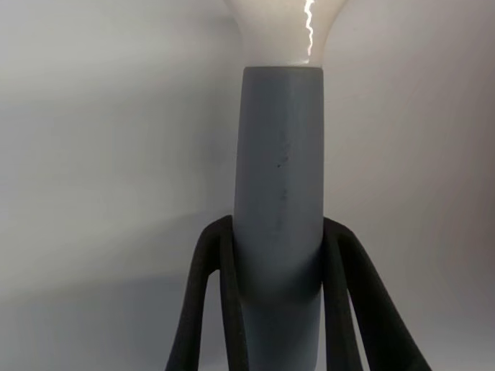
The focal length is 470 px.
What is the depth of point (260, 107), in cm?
10.5
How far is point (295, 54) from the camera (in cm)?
10.3
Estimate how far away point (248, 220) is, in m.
0.113
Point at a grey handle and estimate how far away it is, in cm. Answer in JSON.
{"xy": [281, 124], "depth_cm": 10.5}
